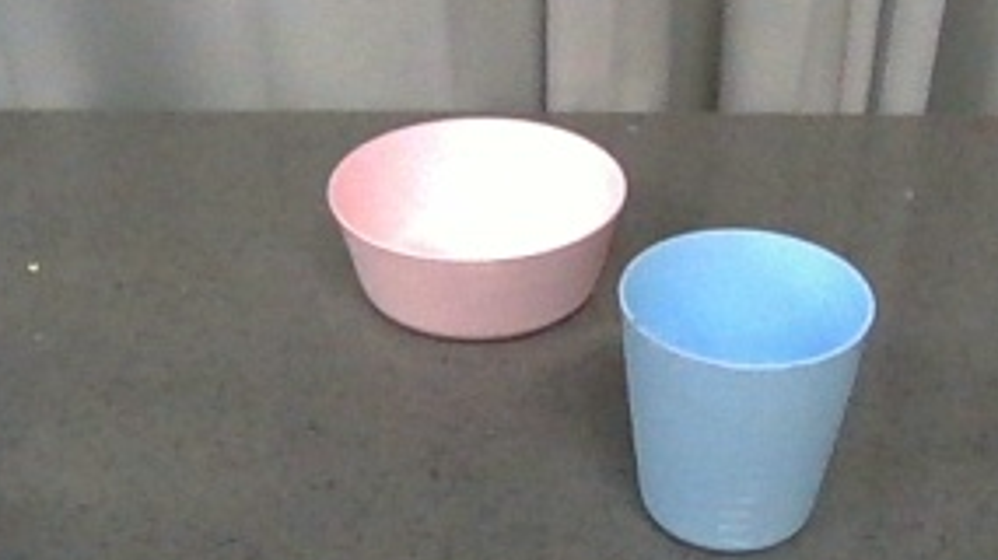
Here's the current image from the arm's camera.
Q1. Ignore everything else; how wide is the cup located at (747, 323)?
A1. 2.6 inches

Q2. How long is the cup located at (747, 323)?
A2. 4.1 inches

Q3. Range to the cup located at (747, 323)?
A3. 18.2 inches

